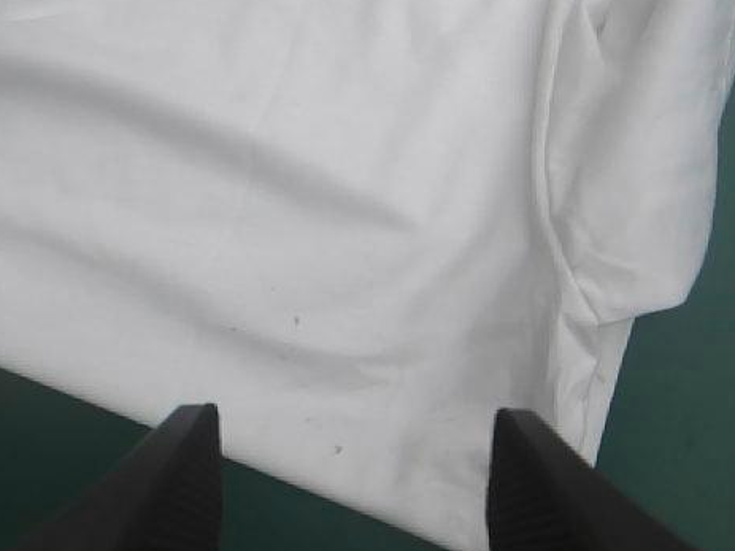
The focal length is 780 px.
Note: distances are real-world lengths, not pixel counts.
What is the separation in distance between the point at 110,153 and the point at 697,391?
24.3 cm

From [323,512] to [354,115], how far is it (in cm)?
15.3

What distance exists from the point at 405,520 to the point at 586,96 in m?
0.165

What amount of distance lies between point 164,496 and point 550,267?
7.50 inches

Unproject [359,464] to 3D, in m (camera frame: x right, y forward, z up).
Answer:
(-0.003, 0.295, -0.070)

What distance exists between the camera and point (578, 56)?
0.282m

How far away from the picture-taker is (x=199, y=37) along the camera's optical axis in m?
0.315

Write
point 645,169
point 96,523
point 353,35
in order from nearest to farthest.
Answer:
point 96,523 → point 645,169 → point 353,35

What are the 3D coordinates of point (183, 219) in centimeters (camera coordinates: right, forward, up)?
(-7.4, 31.4, 2.2)

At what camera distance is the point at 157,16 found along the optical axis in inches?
12.58

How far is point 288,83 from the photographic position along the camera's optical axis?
307 mm

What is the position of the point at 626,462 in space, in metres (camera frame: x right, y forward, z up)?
(0.091, 0.283, -0.066)

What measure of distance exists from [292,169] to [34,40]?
0.128m

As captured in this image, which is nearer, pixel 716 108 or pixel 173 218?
pixel 716 108

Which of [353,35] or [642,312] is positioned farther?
[353,35]

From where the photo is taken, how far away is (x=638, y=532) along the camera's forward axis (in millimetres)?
86

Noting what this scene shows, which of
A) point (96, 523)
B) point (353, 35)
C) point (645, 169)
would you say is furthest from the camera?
point (353, 35)

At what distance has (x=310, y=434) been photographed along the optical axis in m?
0.299

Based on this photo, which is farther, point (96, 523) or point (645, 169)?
point (645, 169)

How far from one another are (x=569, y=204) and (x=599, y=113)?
33 mm

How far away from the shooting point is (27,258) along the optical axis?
32.7 cm

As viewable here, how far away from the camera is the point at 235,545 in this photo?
0.308 m

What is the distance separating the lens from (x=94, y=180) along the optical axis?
0.323 meters
